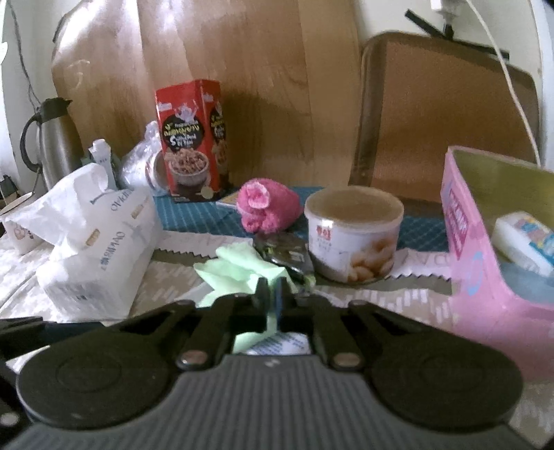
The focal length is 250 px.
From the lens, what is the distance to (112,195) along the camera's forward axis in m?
0.235

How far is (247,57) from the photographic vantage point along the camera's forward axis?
1.219ft

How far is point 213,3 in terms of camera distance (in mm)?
325

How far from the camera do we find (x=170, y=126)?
1.142ft

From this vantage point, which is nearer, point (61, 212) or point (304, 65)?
point (61, 212)

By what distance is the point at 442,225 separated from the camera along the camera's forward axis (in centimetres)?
25.1

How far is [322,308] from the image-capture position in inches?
3.35

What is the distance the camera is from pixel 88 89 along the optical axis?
45.6cm

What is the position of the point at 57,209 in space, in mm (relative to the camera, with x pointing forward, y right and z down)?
(183, -201, -11)

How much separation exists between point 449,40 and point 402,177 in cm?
26.5

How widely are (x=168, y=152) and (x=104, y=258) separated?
0.239m

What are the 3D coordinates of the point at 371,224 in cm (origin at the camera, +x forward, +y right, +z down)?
(17.7, 7.3, 0.2)

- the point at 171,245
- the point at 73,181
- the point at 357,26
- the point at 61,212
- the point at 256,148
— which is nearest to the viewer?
the point at 61,212

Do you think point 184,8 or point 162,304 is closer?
point 162,304

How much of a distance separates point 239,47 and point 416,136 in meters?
0.327

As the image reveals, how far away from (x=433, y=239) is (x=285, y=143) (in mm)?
296

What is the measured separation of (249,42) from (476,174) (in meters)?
0.411

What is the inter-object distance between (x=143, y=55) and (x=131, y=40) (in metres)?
0.058

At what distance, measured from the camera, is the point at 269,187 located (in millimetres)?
258

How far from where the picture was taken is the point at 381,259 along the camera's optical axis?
188mm

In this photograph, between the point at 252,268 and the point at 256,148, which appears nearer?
the point at 252,268

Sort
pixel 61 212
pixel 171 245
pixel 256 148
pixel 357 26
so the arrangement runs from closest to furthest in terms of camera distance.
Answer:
pixel 61 212 < pixel 171 245 < pixel 357 26 < pixel 256 148

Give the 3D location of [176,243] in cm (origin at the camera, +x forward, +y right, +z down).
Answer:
(28.0, -10.6, 2.5)
